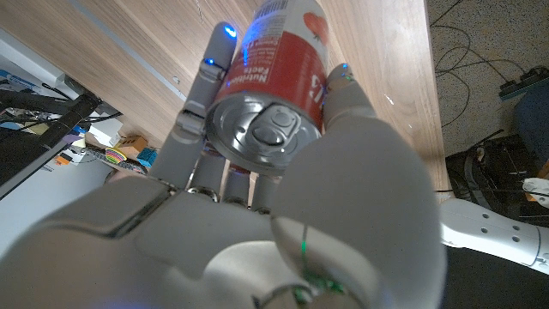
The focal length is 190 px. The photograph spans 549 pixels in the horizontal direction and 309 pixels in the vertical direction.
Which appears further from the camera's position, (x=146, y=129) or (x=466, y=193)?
(x=466, y=193)

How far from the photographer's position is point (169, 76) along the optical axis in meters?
0.43

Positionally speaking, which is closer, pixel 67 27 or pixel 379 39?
pixel 379 39

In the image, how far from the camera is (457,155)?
58.11 inches

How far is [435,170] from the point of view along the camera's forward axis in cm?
45.9

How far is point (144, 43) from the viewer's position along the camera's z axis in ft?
1.23

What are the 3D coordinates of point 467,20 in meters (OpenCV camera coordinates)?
(0.911, -0.593, 0.878)

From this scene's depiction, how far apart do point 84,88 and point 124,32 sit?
32.2 centimetres

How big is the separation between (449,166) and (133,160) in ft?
7.25

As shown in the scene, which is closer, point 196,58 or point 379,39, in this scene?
point 379,39

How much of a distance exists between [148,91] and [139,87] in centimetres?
2.3

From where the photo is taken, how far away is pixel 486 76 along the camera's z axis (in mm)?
1040

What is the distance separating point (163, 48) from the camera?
1.231 ft

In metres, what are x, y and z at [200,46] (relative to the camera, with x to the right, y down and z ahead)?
(-0.131, -0.193, 0.354)

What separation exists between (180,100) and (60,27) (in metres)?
0.25

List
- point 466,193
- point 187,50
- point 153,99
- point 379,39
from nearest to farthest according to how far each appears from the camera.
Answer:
point 379,39 < point 187,50 < point 153,99 < point 466,193

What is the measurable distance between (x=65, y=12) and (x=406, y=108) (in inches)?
26.28

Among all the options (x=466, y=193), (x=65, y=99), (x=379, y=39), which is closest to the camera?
(x=379, y=39)

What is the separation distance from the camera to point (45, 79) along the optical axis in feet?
1.75

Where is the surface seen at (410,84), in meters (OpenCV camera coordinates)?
(0.234, -0.115, 0.318)

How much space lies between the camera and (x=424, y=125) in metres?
0.37

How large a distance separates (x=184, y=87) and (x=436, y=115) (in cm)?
51.8

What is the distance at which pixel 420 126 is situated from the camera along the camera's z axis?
0.38 metres
